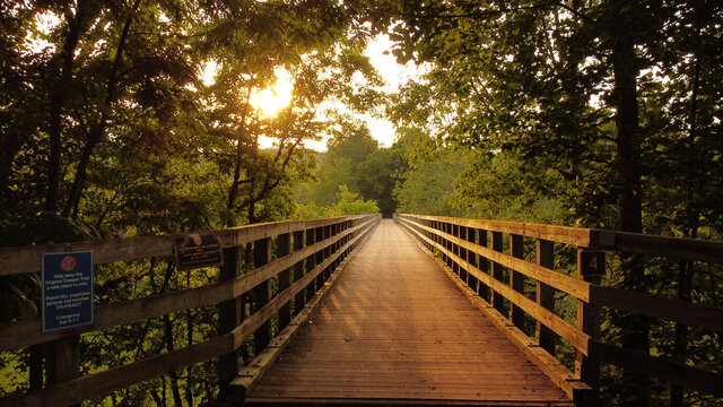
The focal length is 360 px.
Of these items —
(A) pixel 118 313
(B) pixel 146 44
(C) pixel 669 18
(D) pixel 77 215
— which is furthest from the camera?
(D) pixel 77 215

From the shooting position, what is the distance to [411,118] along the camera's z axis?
1058 cm

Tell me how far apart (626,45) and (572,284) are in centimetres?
264

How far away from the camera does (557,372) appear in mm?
3137

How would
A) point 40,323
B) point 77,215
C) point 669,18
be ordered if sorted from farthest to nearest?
point 77,215 > point 669,18 > point 40,323

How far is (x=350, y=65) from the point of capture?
16.3 meters

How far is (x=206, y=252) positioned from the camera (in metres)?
2.77

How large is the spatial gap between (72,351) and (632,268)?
15.5ft

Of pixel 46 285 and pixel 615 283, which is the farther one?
pixel 615 283

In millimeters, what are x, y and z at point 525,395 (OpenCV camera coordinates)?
(1370, 1596, 3020)

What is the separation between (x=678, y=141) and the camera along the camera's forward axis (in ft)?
12.6

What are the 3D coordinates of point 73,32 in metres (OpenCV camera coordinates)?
(-3.71, -2.21, 4.68)

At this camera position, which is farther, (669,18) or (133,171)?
(133,171)

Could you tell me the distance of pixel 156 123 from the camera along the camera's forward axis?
5.93 metres

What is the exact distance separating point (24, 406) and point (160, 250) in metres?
1.04

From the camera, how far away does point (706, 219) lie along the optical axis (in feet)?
13.5

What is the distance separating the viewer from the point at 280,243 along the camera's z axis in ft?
14.6

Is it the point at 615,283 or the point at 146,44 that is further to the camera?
the point at 146,44

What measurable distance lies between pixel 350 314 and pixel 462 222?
2.69 meters

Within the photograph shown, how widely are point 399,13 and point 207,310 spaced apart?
10110mm

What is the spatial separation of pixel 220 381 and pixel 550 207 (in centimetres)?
1032

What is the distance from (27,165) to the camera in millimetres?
5309

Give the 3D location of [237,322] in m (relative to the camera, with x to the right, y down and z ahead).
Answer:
(-1.07, 1.03, 3.14)
